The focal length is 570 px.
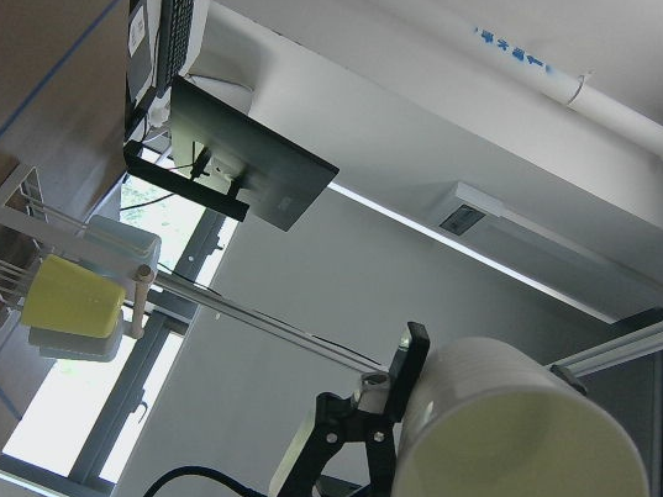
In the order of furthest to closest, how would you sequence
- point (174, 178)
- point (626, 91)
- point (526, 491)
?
point (626, 91) > point (174, 178) > point (526, 491)

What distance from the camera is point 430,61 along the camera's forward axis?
2421mm

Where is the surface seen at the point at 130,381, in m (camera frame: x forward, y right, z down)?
(2.538, -0.891, 0.590)

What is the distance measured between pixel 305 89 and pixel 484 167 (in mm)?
851

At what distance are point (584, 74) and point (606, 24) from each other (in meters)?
0.23

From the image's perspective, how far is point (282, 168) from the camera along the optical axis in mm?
1042

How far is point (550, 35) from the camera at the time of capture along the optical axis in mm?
2650

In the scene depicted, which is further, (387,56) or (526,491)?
(387,56)

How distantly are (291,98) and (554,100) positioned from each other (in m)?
1.16

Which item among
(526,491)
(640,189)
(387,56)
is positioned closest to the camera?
(526,491)

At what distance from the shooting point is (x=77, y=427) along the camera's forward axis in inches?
95.87

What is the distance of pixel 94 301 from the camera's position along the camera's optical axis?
567 mm

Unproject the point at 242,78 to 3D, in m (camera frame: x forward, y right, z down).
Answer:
(2.511, -0.392, -0.752)

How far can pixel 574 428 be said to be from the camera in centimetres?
24.5

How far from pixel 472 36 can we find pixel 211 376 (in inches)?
71.39

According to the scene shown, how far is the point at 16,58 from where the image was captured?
49.9 cm

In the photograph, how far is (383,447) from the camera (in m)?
0.29

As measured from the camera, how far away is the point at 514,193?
261.4cm

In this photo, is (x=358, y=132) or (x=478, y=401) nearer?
(x=478, y=401)

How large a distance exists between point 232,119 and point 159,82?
509 millimetres

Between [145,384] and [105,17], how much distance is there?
218.0 cm

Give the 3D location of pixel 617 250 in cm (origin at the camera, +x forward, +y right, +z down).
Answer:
(273.9, 135.3, 1.1)

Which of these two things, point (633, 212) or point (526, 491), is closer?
point (526, 491)
